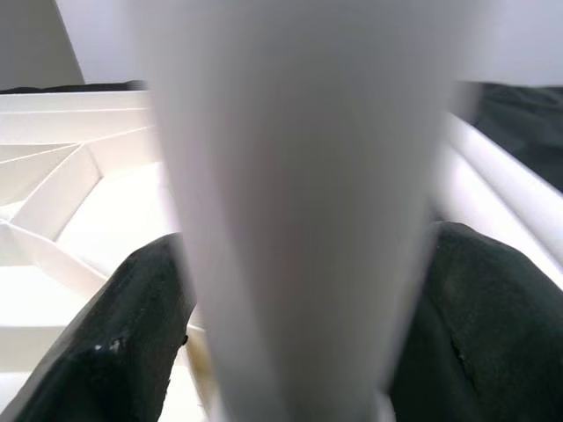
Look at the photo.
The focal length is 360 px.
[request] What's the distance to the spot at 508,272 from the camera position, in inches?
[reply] Its depth is about 2.7 inches.
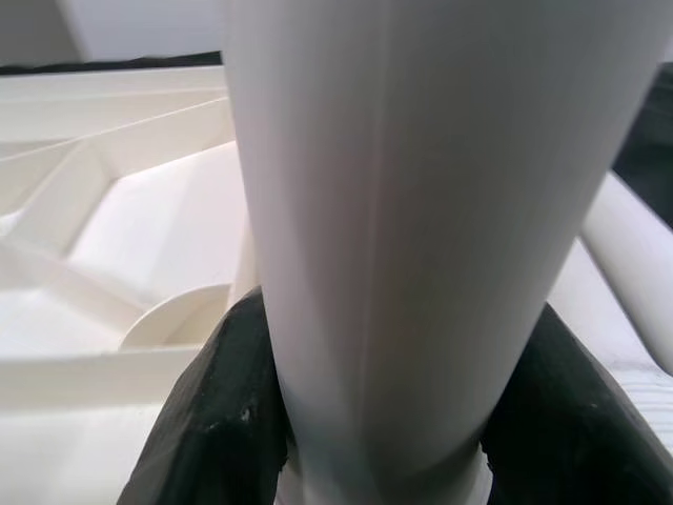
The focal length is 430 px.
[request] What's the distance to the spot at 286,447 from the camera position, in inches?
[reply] Its depth is about 2.6 inches.
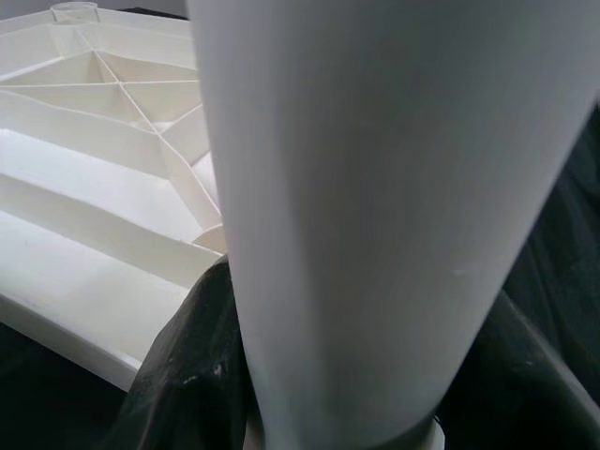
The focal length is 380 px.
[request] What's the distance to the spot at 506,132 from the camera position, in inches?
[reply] Its depth is about 1.8 inches.
